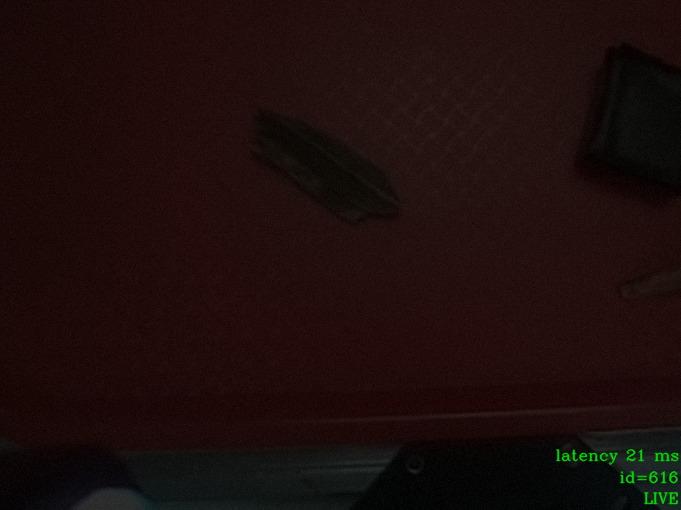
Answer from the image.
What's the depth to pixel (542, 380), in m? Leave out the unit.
0.284

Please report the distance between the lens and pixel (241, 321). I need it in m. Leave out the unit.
0.298

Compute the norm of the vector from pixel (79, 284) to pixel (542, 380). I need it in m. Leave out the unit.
0.192

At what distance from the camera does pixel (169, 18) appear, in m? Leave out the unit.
0.309

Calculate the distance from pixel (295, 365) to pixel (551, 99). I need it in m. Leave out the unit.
0.151

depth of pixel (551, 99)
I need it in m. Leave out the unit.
0.289

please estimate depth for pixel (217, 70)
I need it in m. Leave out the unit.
0.305

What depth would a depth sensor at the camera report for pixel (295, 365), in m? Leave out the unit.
0.295

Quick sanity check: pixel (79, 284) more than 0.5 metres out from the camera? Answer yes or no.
no

